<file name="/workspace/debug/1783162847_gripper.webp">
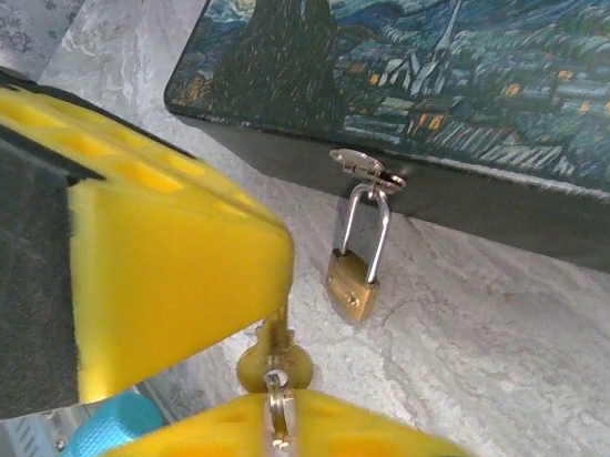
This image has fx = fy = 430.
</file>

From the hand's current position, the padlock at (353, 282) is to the right.
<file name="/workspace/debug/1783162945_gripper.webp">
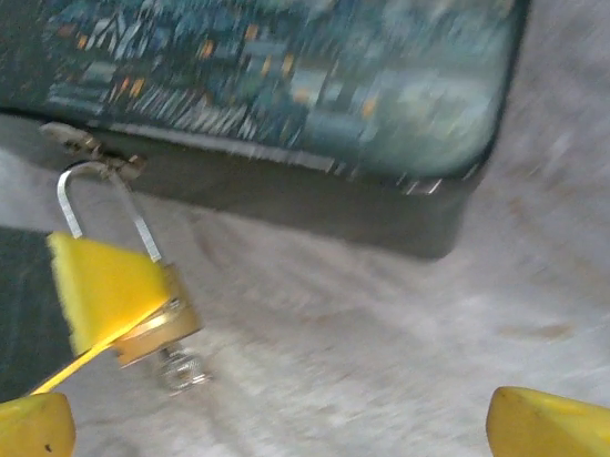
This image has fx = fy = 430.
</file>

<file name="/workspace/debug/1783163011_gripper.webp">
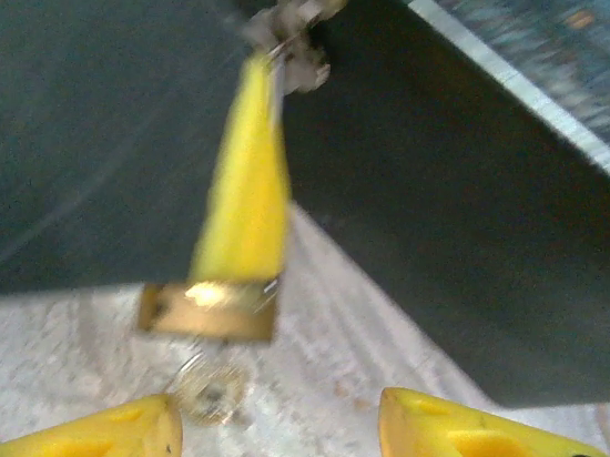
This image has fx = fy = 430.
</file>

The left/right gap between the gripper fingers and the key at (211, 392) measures 14mm left.
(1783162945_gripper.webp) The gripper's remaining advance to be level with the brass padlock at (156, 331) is 50mm.
